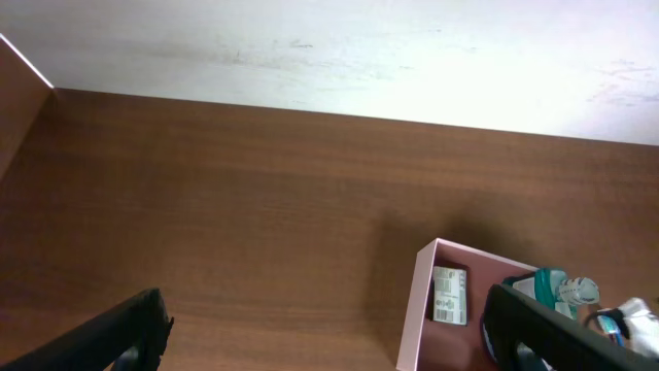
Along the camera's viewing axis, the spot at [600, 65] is 54 centimetres out.
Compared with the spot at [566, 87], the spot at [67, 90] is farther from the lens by 10 centimetres.
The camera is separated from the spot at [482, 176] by 67 centimetres.
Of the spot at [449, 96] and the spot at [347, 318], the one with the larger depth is the spot at [449, 96].
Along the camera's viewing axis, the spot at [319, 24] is 51 centimetres out.
